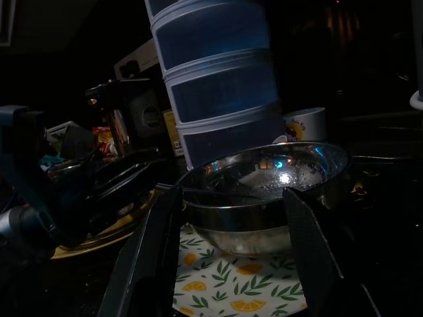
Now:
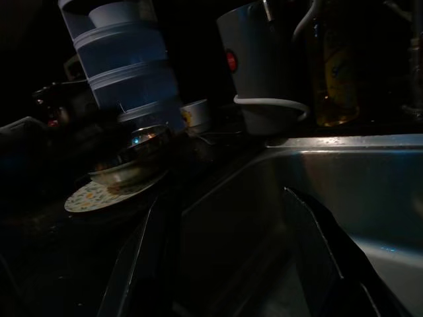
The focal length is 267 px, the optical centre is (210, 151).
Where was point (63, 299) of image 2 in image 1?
out of view
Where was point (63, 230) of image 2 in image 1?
out of view
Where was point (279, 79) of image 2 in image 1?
out of view
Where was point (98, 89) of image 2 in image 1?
[175, 86]
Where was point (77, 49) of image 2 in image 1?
[155, 30]
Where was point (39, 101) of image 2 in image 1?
[92, 100]
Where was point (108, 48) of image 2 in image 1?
[197, 29]
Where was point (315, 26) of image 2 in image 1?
out of view
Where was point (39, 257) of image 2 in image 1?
out of view
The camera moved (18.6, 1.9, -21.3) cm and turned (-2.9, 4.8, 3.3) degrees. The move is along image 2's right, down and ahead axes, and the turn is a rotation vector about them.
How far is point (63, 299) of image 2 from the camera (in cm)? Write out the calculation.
Same point in image 1: out of view, so can't triangulate
Depth ≈ 23.5 cm
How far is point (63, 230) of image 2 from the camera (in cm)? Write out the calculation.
Same point in image 1: out of view, so can't triangulate
Depth ≈ 37.8 cm
